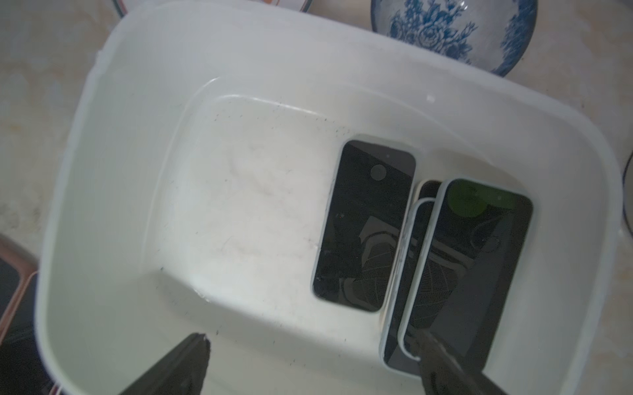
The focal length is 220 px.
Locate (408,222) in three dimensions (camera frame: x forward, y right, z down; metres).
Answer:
(0.204, 0.088, 0.014)

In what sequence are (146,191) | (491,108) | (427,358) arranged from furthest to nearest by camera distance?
(146,191), (491,108), (427,358)

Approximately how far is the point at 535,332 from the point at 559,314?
0.021 metres

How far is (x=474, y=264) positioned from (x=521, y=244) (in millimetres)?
42

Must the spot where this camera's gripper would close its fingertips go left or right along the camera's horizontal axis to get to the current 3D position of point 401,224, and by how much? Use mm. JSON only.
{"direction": "right", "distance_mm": 83}

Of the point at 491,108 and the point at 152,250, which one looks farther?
the point at 152,250

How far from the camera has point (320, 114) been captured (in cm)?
21.5

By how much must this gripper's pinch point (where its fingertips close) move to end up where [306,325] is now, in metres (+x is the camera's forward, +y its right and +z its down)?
(0.127, -0.007, 0.061)

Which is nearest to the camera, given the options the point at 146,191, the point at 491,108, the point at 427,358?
the point at 427,358

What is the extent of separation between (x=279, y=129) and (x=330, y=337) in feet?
0.653

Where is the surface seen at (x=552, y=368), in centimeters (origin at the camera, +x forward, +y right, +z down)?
(15.4, 16.7, 10.5)

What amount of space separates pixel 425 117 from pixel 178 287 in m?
0.273

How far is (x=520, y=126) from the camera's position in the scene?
150 mm

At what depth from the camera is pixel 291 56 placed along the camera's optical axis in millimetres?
171

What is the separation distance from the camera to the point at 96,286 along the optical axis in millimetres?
170

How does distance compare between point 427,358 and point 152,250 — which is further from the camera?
point 152,250

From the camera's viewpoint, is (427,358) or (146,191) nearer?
(427,358)

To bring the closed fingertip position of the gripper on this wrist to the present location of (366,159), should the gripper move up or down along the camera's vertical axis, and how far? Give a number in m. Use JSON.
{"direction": "up", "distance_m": 0.092}

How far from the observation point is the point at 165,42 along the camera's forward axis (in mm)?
151

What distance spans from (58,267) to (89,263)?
0.016 m

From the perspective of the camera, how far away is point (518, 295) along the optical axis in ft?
0.610

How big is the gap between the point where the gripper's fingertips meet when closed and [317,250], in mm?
125

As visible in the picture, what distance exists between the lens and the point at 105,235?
169 mm

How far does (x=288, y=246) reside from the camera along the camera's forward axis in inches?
8.71

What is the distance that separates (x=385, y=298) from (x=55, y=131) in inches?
14.74

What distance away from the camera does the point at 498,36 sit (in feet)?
0.601

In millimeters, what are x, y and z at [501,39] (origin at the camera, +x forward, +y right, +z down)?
(183, 156, -129)
